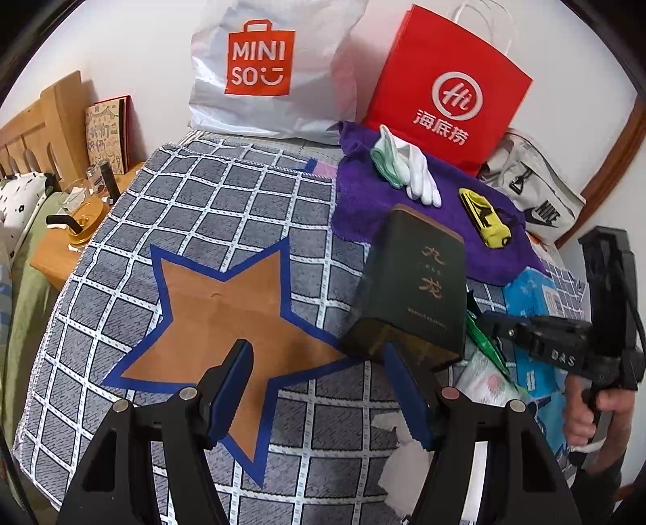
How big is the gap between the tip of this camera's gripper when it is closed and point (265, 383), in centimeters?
5.8

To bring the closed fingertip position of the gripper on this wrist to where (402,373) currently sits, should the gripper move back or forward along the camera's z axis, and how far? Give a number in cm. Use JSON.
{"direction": "back", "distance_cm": 4.0}

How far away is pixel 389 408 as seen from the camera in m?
0.169

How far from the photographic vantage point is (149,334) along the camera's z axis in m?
0.151

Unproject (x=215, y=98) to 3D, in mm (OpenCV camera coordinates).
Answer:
(-140, -246, 246)

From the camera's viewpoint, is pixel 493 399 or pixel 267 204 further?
pixel 267 204

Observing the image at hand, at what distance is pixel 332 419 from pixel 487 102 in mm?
464

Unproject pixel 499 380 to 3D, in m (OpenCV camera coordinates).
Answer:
(0.174, 0.096, 0.178)

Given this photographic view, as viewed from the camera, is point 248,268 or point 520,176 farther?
point 520,176

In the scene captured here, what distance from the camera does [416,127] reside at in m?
0.320

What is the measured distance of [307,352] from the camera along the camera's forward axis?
0.179 metres

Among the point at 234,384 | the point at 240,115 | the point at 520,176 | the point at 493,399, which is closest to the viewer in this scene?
the point at 234,384

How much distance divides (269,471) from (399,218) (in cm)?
21.3

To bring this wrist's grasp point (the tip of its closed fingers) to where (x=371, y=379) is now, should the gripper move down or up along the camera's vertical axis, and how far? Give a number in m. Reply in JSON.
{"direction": "down", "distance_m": 0.042}

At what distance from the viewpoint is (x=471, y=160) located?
0.342 m

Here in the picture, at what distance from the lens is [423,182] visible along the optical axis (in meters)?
0.288

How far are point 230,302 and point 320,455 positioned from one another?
5.15 inches

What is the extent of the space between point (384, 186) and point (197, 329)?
0.874 feet

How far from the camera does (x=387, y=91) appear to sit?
283 millimetres

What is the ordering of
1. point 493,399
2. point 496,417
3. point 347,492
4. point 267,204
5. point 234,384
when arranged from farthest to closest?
point 267,204
point 493,399
point 347,492
point 234,384
point 496,417

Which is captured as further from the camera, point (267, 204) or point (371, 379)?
point (267, 204)

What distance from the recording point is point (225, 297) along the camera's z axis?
183 mm

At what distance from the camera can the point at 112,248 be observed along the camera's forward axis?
168 millimetres

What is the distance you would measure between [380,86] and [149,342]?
1.383 ft

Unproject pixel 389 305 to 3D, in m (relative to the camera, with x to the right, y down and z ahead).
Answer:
(0.042, 0.015, 0.143)

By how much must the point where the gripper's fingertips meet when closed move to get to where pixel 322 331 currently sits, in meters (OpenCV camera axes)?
(0.003, 0.005, 0.060)

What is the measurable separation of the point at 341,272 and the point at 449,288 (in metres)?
0.095
